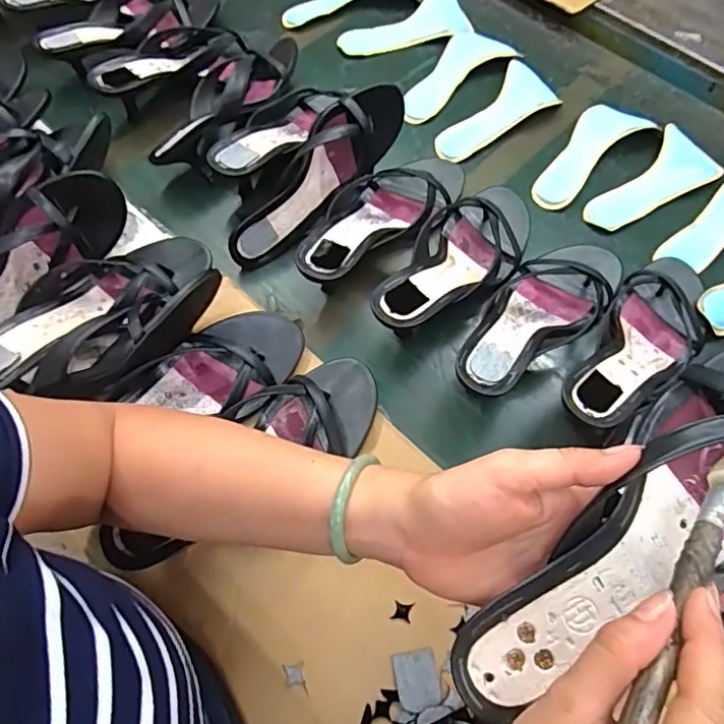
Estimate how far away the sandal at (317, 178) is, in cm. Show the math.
Opposite edges: (390, 84), (247, 269)
Actual size ≈ 24.2 cm
Size in pixels = √((390 - 247)² + (269 - 84)²) = 234 px
Focal length ≈ 570 px
Depth = focal length · actual size / size in pixels = 570 · 24.2 / 234 = 58.9 cm
